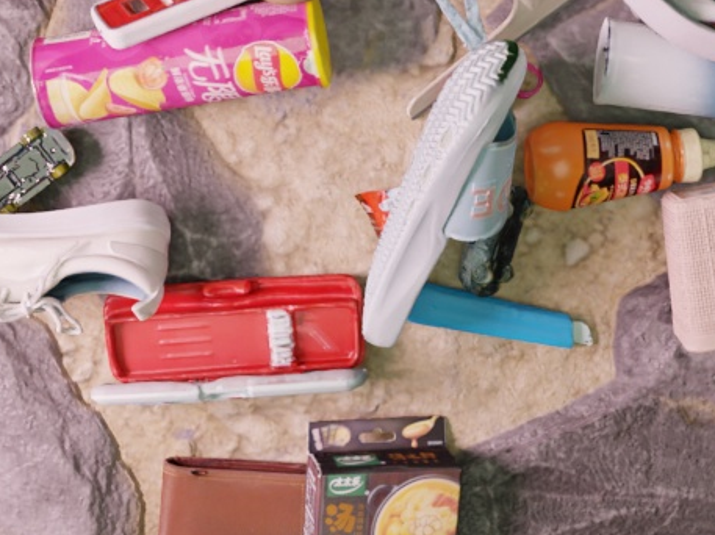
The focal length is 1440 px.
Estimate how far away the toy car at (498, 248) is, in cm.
108.7
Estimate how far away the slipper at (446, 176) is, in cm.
102.6
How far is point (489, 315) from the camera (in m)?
1.10
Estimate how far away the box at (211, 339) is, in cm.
107.3
